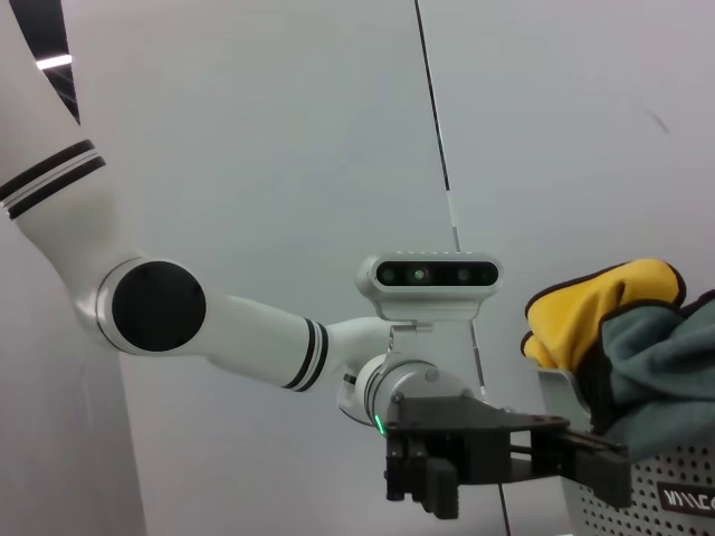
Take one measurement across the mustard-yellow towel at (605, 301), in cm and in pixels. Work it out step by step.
Physical span ≈ 14.8 cm
Endpoints: (523, 352), (667, 263)
Span in the image = sqrt((667 - 523)^2 + (352 - 263)^2) = 169 px
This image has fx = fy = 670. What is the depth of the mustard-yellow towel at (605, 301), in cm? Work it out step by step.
Distance = focal length * physical span / span in the image = 670 * 14.8 / 169 = 58.7 cm
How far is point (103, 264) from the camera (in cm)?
44.0
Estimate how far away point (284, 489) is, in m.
0.776
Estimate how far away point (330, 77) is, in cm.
75.1
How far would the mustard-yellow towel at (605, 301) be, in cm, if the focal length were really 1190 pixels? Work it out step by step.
Distance = focal length * physical span / span in the image = 1190 * 14.8 / 169 = 104.2 cm
